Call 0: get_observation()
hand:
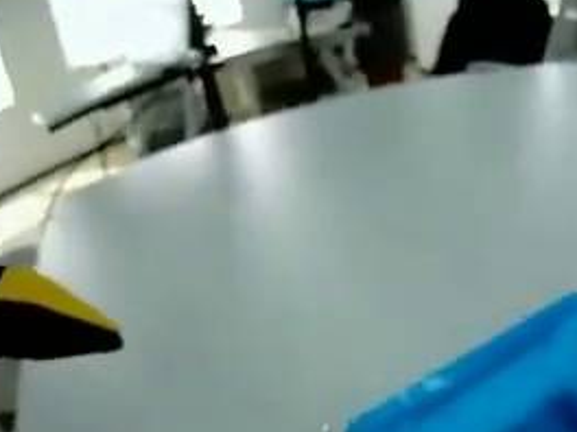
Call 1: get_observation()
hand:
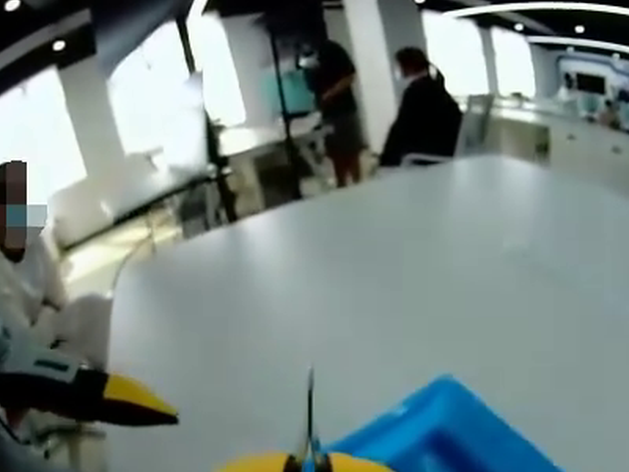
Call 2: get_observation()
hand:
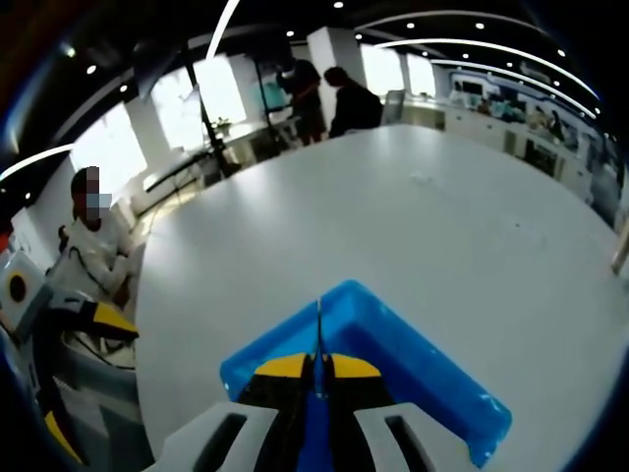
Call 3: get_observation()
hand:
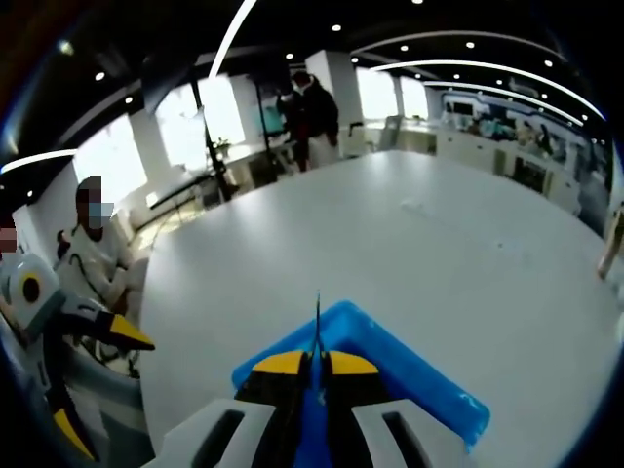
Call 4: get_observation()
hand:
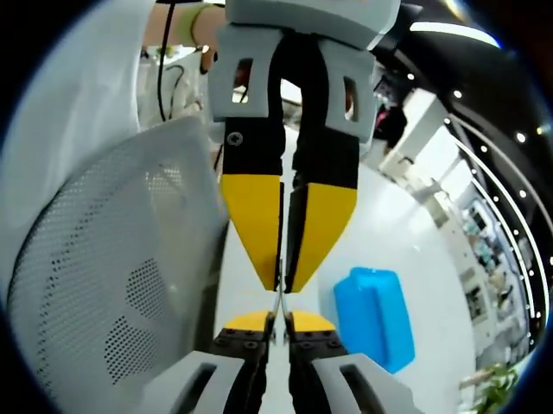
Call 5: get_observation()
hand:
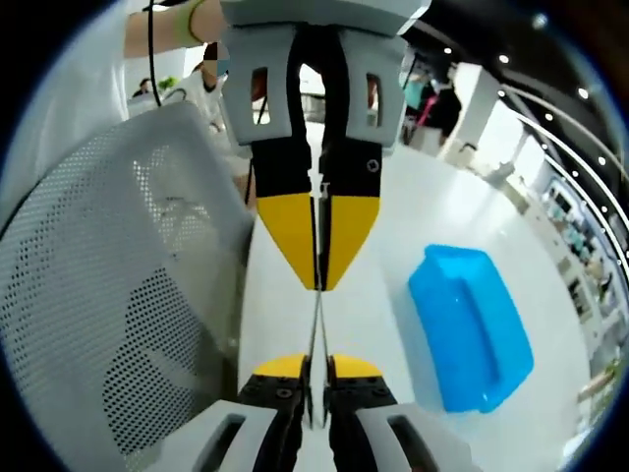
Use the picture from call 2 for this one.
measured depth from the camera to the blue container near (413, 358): 127mm.
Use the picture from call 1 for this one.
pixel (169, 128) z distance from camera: 893mm.
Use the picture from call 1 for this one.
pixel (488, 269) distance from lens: 417mm.
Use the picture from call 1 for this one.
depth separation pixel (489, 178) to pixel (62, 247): 2568mm.
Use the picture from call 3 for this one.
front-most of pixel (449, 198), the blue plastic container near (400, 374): The blue plastic container near (400, 374).
